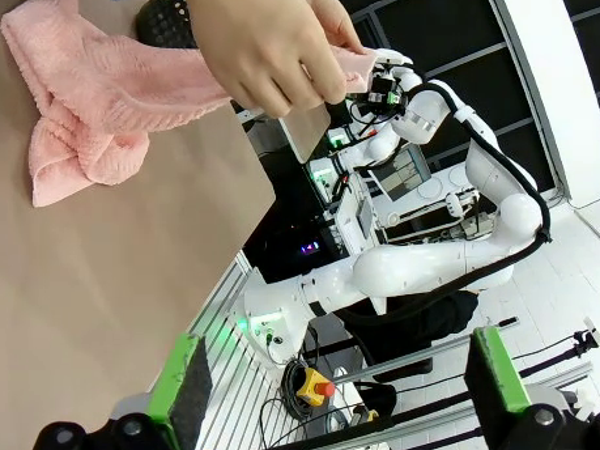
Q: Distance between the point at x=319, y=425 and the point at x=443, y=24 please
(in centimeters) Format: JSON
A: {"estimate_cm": 411.3}
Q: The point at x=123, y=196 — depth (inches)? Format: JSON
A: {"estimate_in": 25.4}
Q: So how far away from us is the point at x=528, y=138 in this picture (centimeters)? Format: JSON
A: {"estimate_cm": 447.8}
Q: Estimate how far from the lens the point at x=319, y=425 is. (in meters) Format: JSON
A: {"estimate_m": 1.196}
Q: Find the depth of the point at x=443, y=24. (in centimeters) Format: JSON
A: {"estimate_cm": 418.3}
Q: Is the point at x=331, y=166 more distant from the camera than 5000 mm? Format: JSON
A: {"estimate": false}
